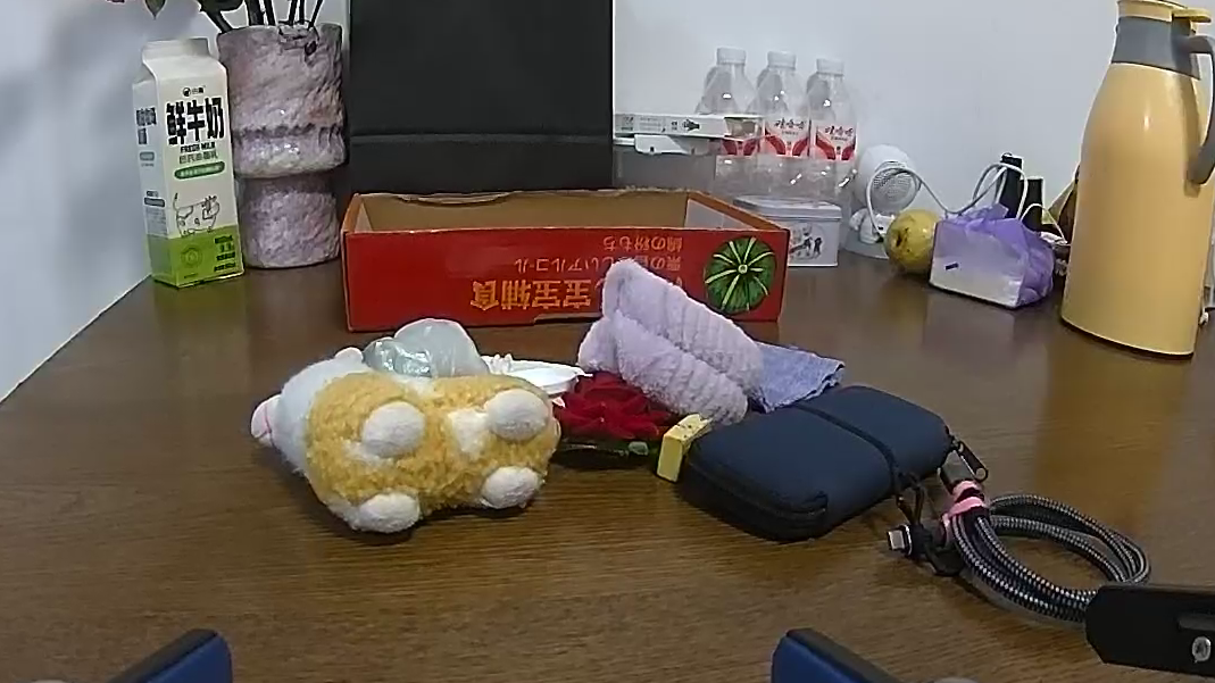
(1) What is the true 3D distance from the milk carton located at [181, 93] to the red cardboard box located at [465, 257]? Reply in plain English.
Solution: Close to 13.6 inches.
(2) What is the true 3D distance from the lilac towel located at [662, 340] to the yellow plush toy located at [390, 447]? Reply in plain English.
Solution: Close to 5.5 inches.
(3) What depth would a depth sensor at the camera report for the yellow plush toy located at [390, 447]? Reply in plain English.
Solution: Looks like 12.1 inches.
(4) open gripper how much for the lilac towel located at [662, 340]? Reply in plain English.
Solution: I'd put it at 2.0 inches.
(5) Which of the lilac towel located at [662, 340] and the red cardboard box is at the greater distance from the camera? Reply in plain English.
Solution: That would be the red cardboard box.
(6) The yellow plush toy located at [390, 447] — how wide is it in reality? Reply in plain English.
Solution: That'd be about 2.4 inches.
